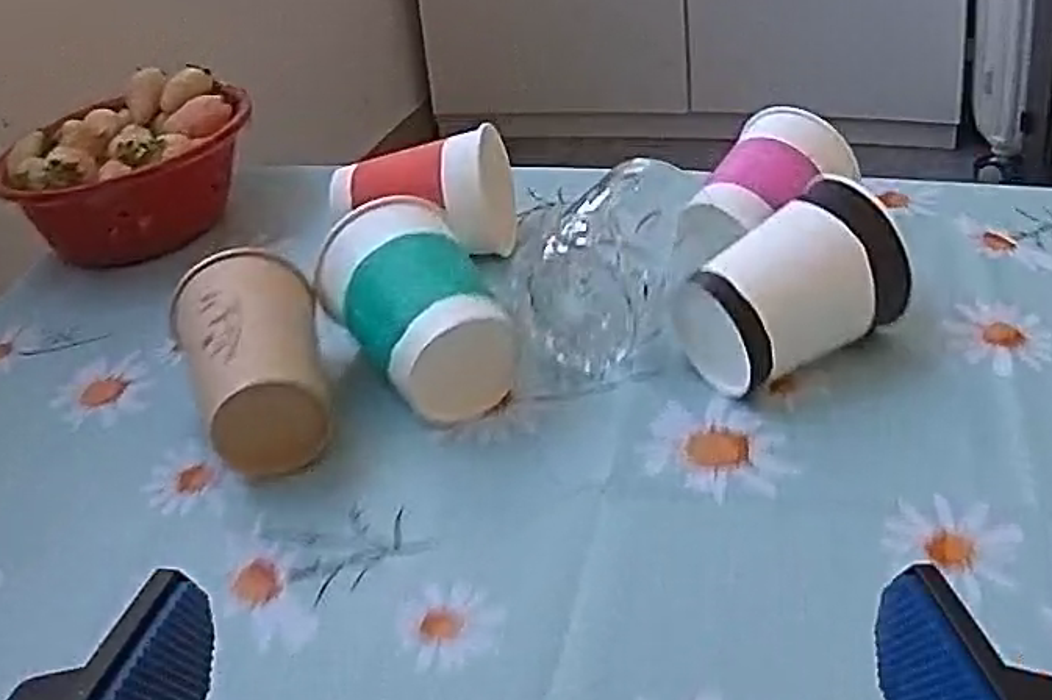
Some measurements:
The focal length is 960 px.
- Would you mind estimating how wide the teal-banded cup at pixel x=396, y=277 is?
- About 5.9 cm
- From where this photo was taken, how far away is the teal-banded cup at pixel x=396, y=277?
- About 41.1 cm
